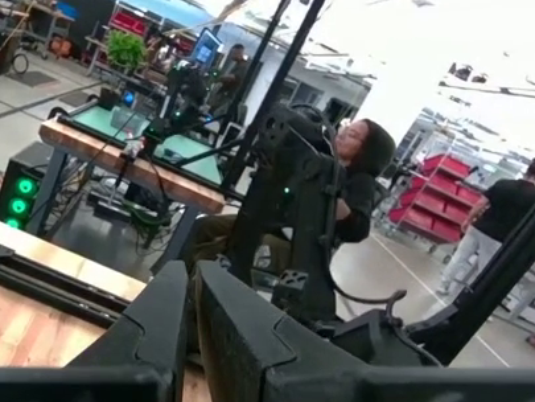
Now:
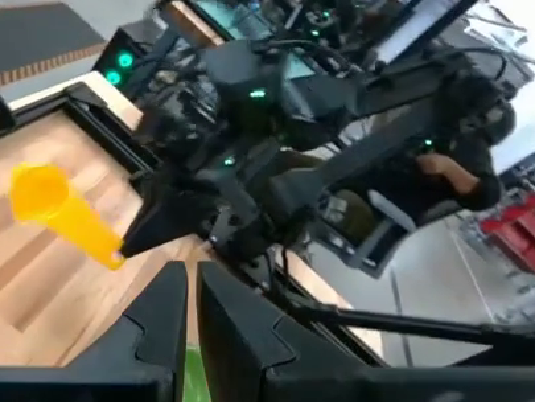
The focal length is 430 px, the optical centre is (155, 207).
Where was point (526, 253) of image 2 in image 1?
[433, 227]
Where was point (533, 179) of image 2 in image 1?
[409, 165]
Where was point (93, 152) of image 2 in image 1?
[13, 302]
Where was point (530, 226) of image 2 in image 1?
[425, 204]
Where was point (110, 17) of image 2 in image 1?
[0, 149]
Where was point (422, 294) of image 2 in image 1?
[370, 297]
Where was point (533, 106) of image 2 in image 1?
[381, 109]
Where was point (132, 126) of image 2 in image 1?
[45, 261]
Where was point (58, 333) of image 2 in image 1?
out of view
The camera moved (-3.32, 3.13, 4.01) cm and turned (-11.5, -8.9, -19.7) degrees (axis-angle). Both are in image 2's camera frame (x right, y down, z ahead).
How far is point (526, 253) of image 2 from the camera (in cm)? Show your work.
In image 1: (433, 227)
Lens distortion: small
Without the rotation = (433, 227) rotated by (11.5, 8.9, 19.7) degrees = (522, 255)
Parallax in x = 522 - 526 = -4 px, too small to triangulate
Depth ≈ 534.5 cm
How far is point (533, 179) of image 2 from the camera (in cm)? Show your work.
In image 1: (409, 165)
Lens distortion: small
Without the rotation = (409, 165) rotated by (11.5, 8.9, 19.7) degrees = (530, 181)
Parallax in x = 530 - 533 = -3 px, too small to triangulate
Depth ≈ 489.1 cm
